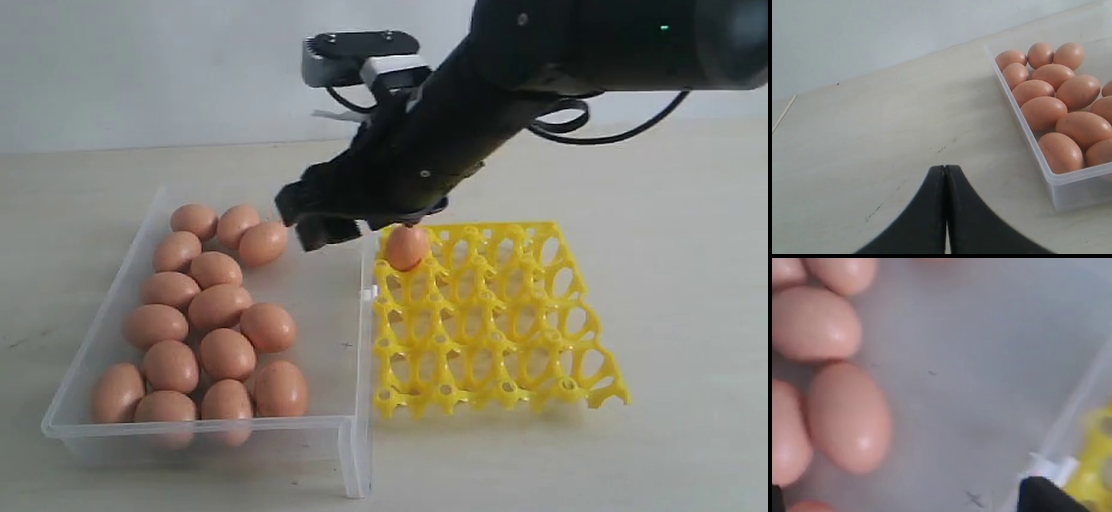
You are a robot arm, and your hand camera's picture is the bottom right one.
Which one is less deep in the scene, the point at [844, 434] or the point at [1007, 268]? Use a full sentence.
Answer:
Of the point at [844, 434] and the point at [1007, 268], the camera is closer to the point at [844, 434].
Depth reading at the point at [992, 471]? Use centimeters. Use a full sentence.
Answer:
The point at [992, 471] appears at a camera distance of 26.9 cm.
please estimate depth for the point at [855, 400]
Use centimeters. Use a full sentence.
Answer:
The point at [855, 400] appears at a camera distance of 24.3 cm.
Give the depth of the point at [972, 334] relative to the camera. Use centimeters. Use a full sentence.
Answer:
From the viewpoint of this photo, the point at [972, 334] is 28.9 cm away.
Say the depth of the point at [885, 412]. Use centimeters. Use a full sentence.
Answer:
The depth of the point at [885, 412] is 25.1 cm.
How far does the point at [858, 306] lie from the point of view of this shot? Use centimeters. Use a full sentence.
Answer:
The camera is separated from the point at [858, 306] by 30.2 cm.
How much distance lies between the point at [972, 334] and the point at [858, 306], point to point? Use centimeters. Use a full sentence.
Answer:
The point at [972, 334] and the point at [858, 306] are 7.2 cm apart.
